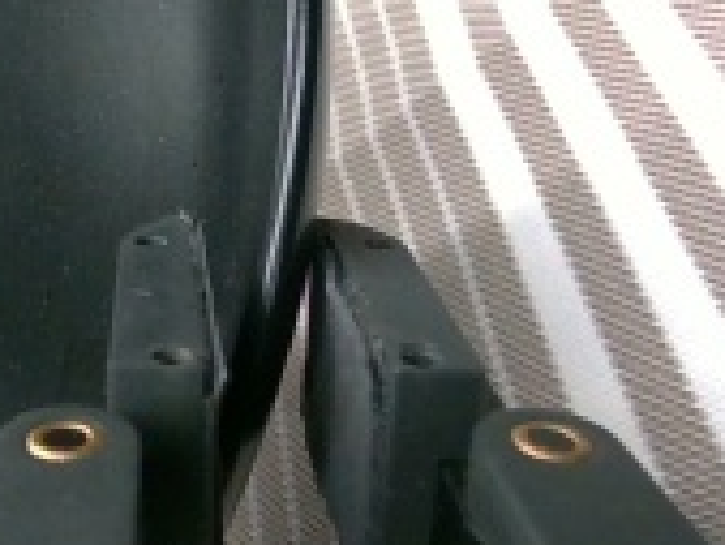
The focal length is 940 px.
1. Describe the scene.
A dark gripper reaches in from the bottom, with its two fingers on either side of the rim of a smooth black object that looks like a pan or dish. The black object fills the left side of the view. Beneath it is a surface with white and brownish-grey stripes.
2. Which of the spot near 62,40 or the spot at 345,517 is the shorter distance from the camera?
The spot at 345,517.
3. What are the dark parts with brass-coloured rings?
They are parts of the gripper's two fingers.
